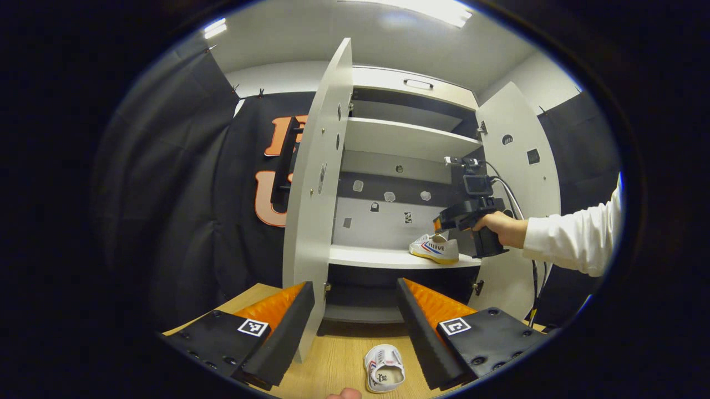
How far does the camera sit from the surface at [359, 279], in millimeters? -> around 712 millimeters
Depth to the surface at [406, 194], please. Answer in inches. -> around 31.1 inches
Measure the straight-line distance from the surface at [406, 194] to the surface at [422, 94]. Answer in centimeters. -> around 50.2 centimeters
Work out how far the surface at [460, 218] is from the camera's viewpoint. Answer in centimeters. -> around 35.0 centimeters
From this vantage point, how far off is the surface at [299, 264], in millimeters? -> around 200 millimeters
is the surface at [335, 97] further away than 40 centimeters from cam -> no
